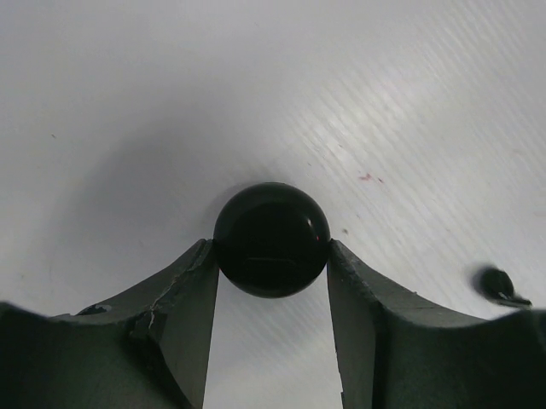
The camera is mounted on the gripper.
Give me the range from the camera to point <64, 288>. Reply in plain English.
Along the camera's viewing axis, point <64, 288> is 16.4 cm out.
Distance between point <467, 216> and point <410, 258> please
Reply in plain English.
Measured in 3D, the distance from point <467, 216> to point <410, 258> is 3.4 cm.
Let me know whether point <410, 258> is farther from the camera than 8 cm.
Yes
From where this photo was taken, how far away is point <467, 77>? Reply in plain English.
From the viewpoint of this photo, point <467, 77> is 15.1 cm away.
